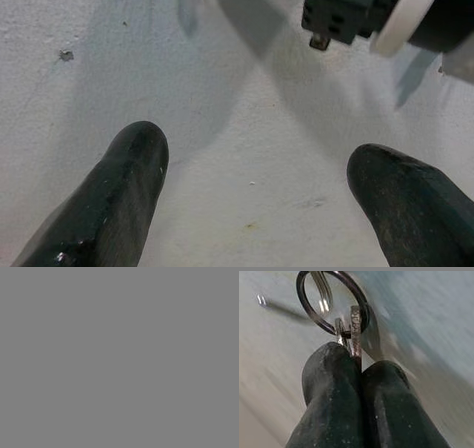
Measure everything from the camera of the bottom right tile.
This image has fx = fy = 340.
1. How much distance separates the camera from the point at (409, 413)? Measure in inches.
The depth is 2.9 inches.
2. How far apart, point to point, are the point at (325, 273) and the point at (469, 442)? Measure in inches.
That's roughly 2.9 inches.
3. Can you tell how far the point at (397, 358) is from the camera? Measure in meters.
It's about 0.113 meters away.
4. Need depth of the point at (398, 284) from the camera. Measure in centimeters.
Looks like 8.6 centimeters.
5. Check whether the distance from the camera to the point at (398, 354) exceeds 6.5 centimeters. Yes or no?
Yes
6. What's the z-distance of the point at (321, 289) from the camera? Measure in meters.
Looks like 0.111 meters.
